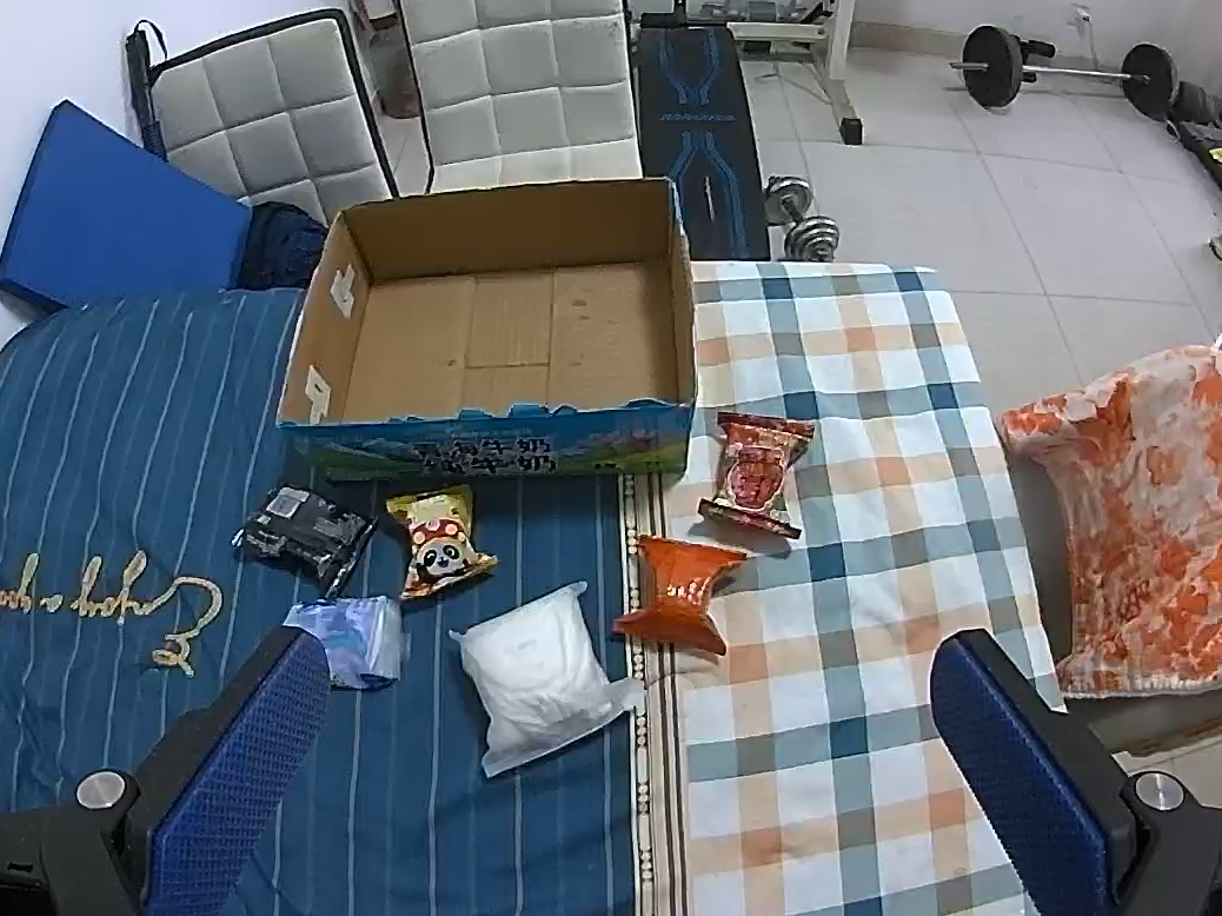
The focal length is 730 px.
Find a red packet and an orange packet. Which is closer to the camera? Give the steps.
Red packet: at (754, 475), depth ≈ 61.8 cm
Orange packet: at (681, 586), depth ≈ 55.2 cm
Compare the depths: 55.2 < 61.8
Closer: orange packet
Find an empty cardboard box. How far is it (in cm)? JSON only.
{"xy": [505, 331], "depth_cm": 73.5}
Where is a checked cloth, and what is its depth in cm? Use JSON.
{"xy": [847, 568], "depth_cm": 59.4}
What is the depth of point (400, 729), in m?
0.533
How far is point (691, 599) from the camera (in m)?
0.548
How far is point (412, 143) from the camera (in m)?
2.085
